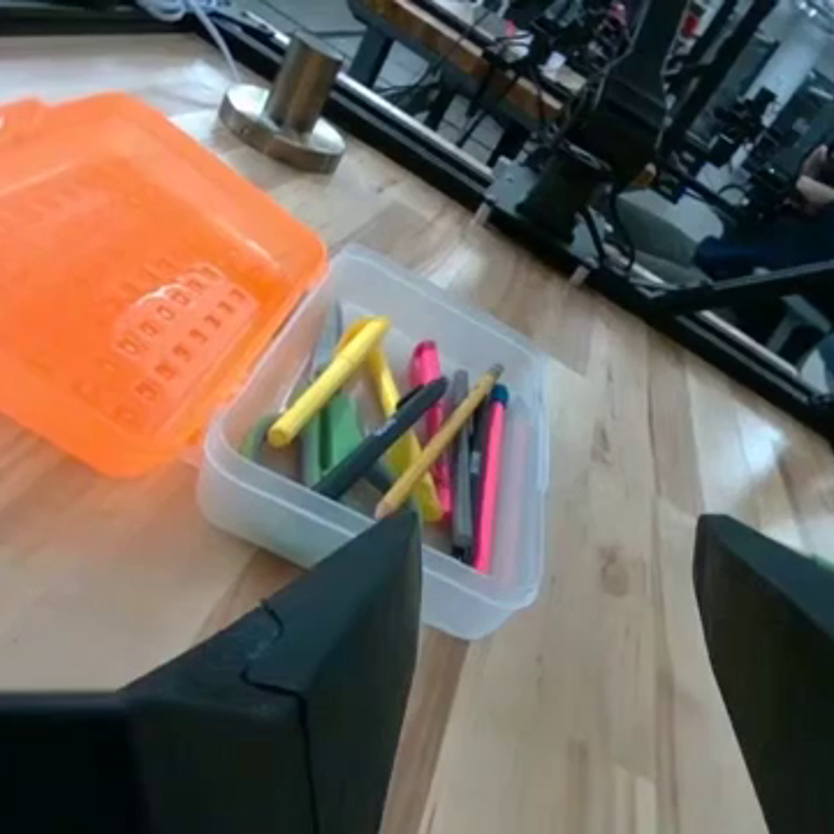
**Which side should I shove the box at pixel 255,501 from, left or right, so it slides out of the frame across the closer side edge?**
right

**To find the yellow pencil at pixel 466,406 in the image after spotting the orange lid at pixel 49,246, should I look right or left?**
right

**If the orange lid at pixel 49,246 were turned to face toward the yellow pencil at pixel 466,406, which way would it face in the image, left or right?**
right

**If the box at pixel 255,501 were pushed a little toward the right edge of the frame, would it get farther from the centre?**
no

